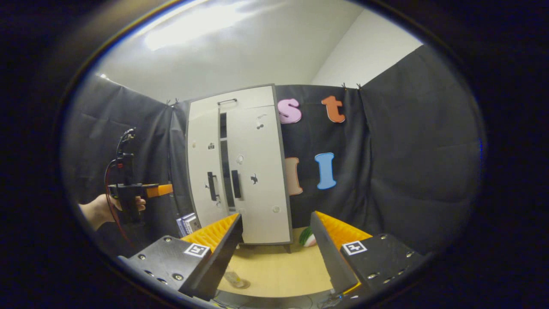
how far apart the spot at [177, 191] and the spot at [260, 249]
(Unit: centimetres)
Roughly 82.8 cm in a straight line.
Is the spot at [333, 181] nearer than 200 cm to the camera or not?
yes
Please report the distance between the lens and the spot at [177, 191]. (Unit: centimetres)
It's roughly 90.3 cm from the lens.
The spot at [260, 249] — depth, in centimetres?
Estimated at 73.6 cm.
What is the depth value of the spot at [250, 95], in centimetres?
I'd say 68.6 cm.
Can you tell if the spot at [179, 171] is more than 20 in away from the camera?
yes
